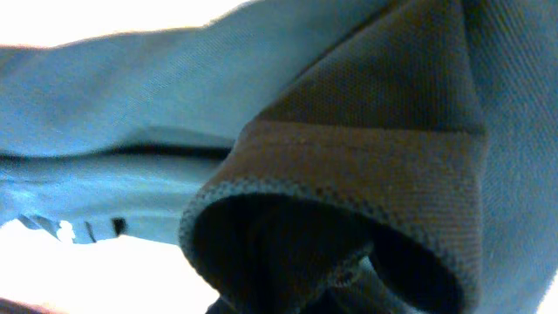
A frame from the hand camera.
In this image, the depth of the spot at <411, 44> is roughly 3.5 inches.
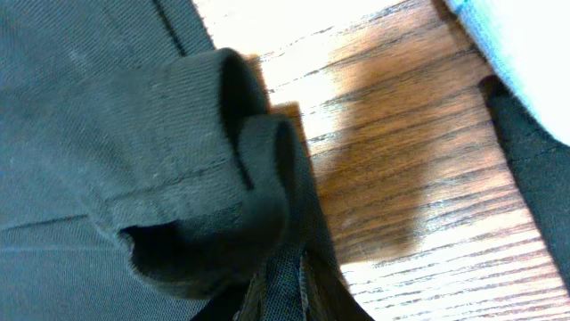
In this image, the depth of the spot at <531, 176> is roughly 2.9 inches.
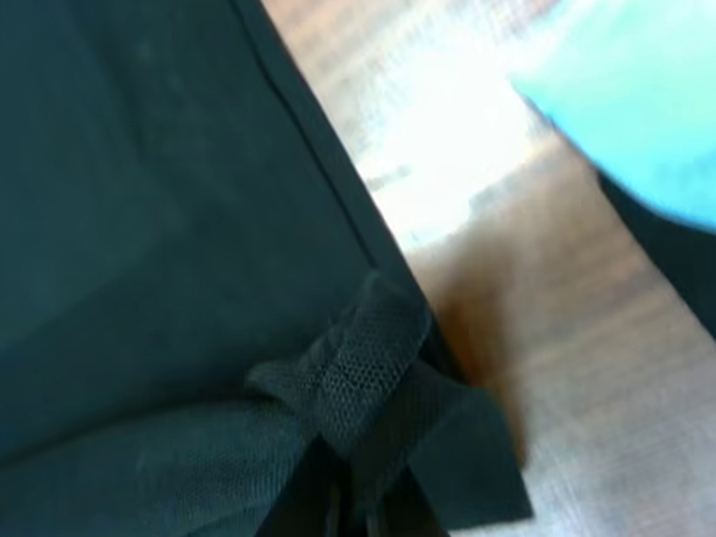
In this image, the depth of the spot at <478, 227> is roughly 6.7 inches.
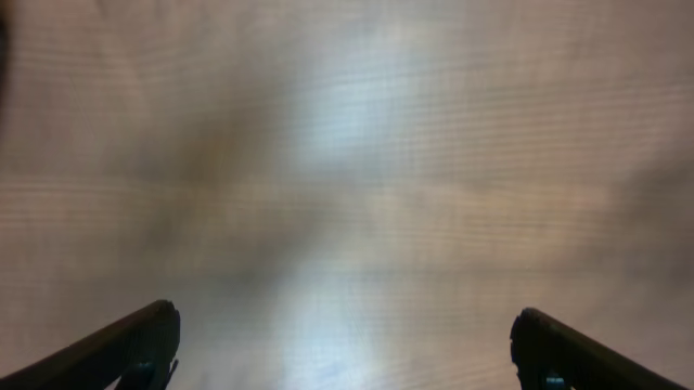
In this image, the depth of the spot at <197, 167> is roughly 10.2 inches.
